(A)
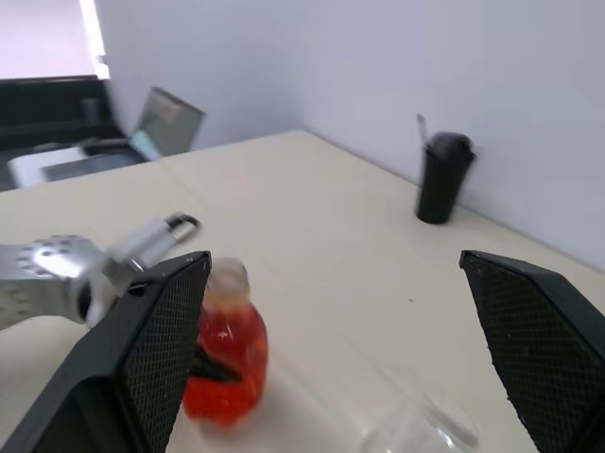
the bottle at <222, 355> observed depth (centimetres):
25
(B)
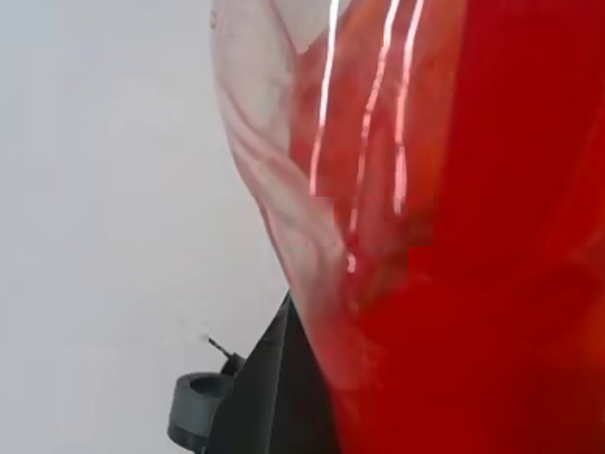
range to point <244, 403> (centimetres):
7
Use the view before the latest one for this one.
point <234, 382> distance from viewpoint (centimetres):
26
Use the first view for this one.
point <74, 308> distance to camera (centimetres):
28
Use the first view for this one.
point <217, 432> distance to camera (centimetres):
32
